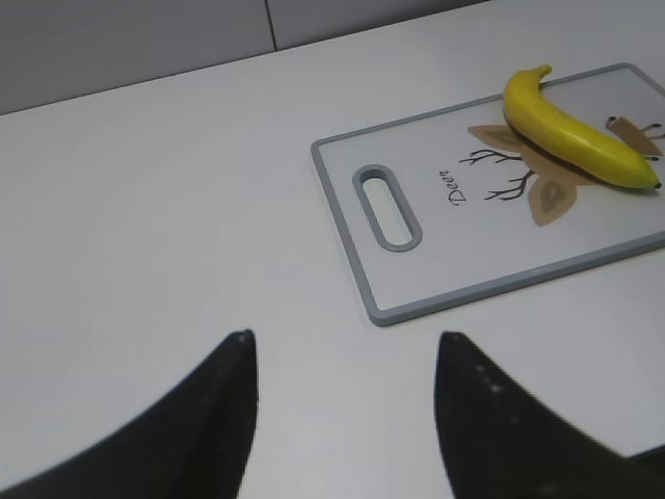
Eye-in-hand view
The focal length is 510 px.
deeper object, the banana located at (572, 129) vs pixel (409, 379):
The banana located at (572, 129).
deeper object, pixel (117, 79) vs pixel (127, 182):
Pixel (117, 79).
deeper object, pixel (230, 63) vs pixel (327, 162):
Pixel (230, 63).
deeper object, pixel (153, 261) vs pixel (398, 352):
Pixel (153, 261).
